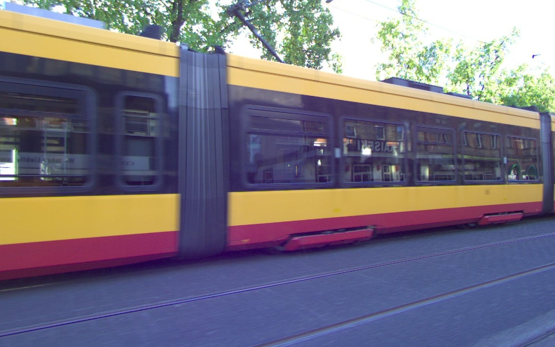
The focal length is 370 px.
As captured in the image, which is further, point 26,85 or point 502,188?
point 502,188

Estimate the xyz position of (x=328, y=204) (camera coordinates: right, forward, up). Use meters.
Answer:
(0.92, 6.67, -0.55)

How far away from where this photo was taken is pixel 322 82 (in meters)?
6.63

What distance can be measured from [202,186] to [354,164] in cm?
309

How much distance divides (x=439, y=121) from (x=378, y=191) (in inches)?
102

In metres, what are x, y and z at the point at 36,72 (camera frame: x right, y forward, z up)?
(-2.85, 4.33, 1.15)

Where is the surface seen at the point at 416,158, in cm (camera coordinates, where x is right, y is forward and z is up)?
(307, 804, 32)

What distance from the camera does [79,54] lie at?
4590 millimetres

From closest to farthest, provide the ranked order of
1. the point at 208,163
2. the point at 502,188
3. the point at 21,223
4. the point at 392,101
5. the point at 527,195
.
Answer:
1. the point at 21,223
2. the point at 208,163
3. the point at 392,101
4. the point at 502,188
5. the point at 527,195

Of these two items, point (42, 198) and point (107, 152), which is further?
point (107, 152)

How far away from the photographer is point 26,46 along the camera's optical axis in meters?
4.30

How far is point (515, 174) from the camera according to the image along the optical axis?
10.3 meters

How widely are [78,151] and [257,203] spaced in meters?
3.56

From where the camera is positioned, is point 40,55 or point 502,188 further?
point 502,188

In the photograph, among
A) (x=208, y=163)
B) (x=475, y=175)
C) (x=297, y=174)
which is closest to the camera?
(x=208, y=163)

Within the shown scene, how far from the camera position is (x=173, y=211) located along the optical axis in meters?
5.17

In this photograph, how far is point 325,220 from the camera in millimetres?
6682

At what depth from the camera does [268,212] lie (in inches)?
236

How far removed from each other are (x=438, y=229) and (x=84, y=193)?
7784 mm

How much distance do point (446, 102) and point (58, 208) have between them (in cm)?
816

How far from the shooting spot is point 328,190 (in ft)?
21.9

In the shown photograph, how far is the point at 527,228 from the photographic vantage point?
9.14 metres

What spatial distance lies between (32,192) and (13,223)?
1.22 feet
